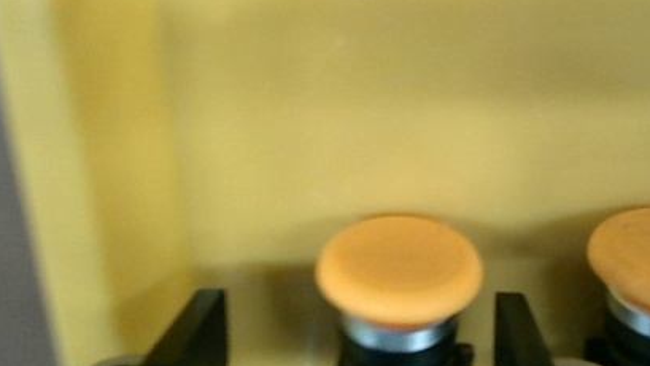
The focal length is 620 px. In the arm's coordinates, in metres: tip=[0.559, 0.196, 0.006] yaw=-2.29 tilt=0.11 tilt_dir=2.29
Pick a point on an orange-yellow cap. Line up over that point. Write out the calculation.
Orange-yellow cap: at (399, 272)
Going straight down, the gripper lands at: (365, 320)
Gap right in the picture ≈ 0.009 m
Gap up in the picture ≈ 0.023 m
Picture right, in the arm's axes = (cos(yaw), sin(yaw)) = (cos(-2.29), sin(-2.29)) = (-0.659, -0.752)
Picture up, in the arm's axes = (-sin(yaw), cos(yaw)) = (0.752, -0.659)
Move = gap right × picture right + gap up × picture up = 0.009 × (-0.659, -0.752) + 0.023 × (0.752, -0.659) = (0.011, -0.022) m
New position = tip + move = (0.559, 0.196) + (0.011, -0.022) = (0.570, 0.174) m
Length of the move = √(0.011² + (-0.022)²) = 0.025 m
Lined up already (within 0.02 m)? 0.025 ≥ 0.02, so no
